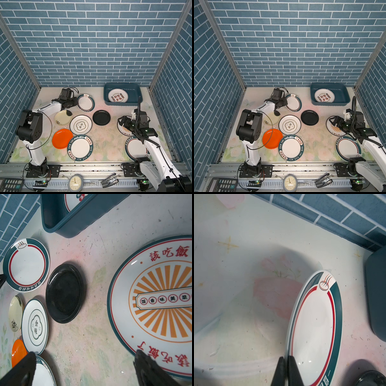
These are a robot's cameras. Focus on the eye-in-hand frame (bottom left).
Give the along-axis distance from the fingertip plane to the sunburst plate at (176, 300). Answer: 3.0 inches
How much should the claw move across and up or down to aim at the sunburst plate at (176, 300)? Answer: right by 5.6 inches, up by 0.3 inches
